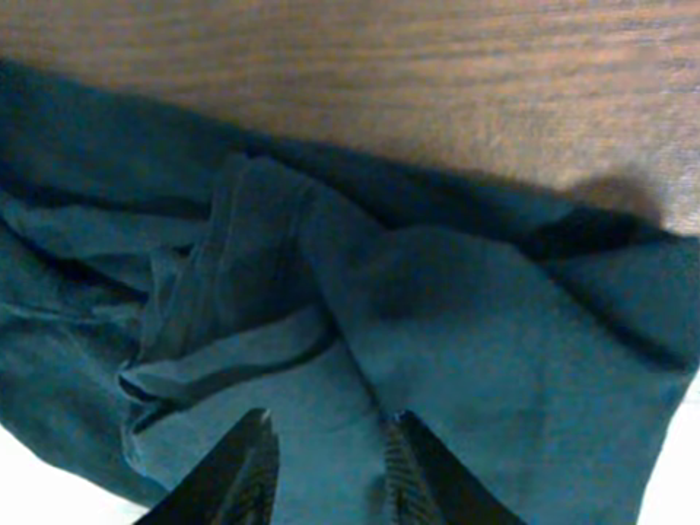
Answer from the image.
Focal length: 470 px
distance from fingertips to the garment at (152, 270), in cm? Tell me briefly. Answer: Distance from the fingertips to the garment at (152, 270): 11 centimeters.
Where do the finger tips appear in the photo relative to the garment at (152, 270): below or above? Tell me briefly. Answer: In the photo, the finger tips are below the garment at (152, 270).
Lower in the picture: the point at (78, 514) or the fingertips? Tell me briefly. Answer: The point at (78, 514) is lower in the picture.
